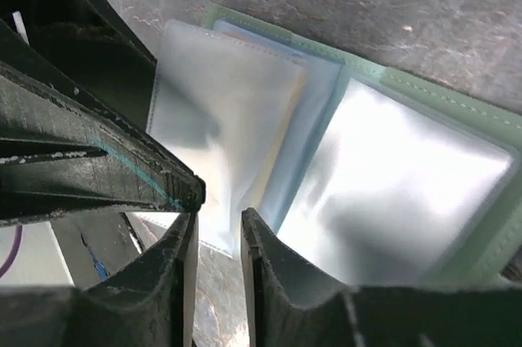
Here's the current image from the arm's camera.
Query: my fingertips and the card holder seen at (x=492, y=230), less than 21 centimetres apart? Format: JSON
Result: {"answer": true}
